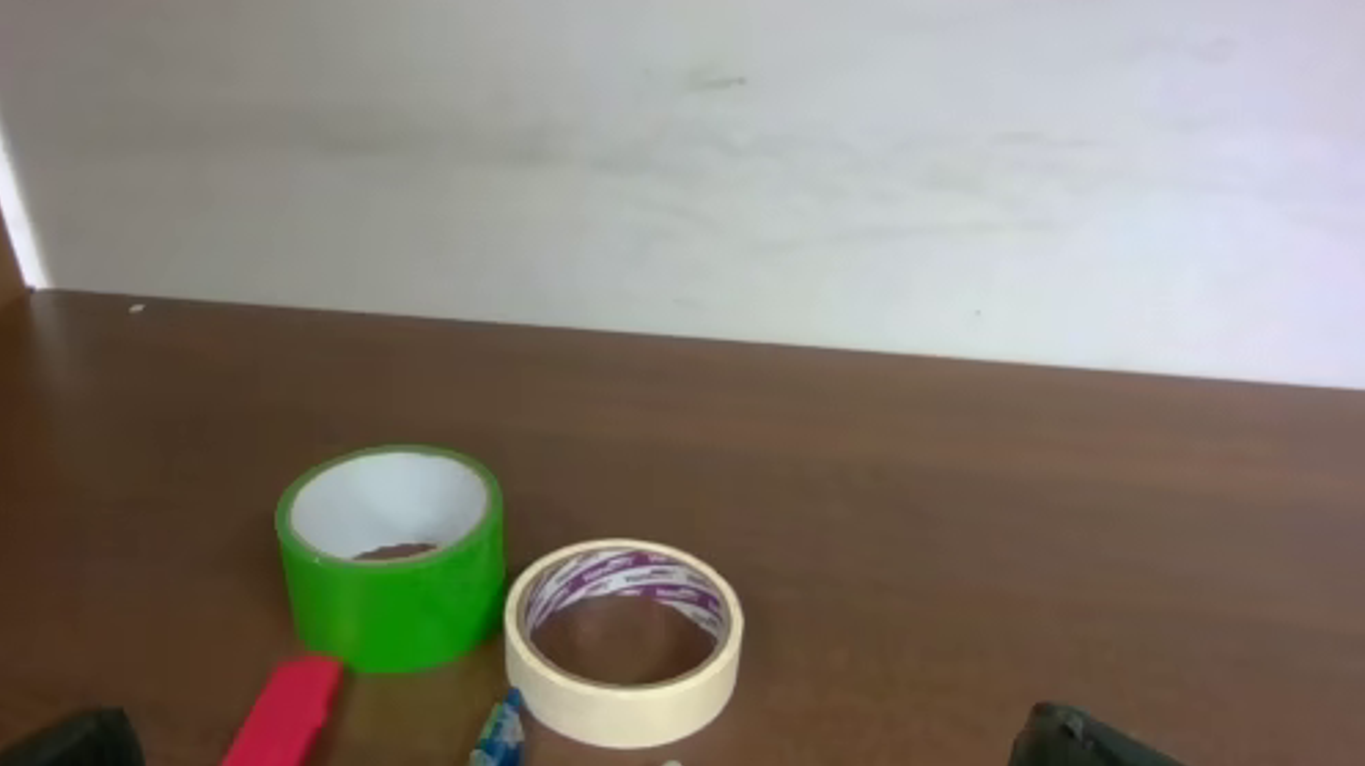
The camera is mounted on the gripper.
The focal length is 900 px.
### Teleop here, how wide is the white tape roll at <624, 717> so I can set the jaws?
8.4 centimetres

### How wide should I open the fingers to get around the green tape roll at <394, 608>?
8.1 centimetres

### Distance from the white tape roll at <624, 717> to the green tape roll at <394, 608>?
9.3 centimetres

